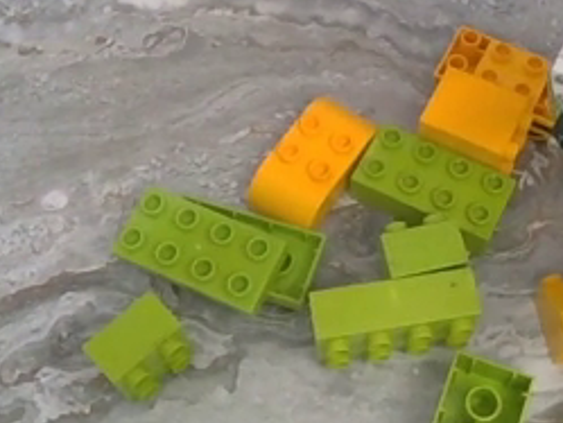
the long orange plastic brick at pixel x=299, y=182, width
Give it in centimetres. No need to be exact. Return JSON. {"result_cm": 3}
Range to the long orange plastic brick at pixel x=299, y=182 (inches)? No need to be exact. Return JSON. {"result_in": 15}
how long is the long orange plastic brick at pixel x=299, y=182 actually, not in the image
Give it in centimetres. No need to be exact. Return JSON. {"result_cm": 6}
